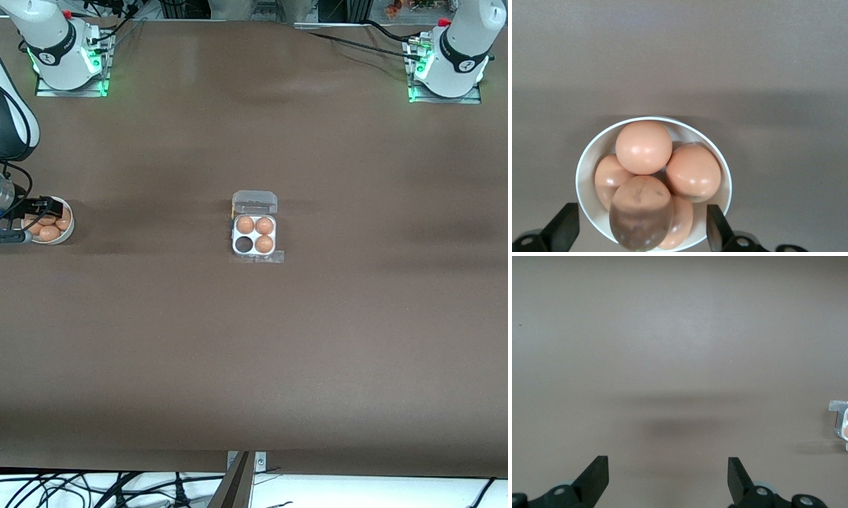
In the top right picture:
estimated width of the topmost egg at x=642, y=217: 4.2cm.
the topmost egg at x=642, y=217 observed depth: 14.0cm.
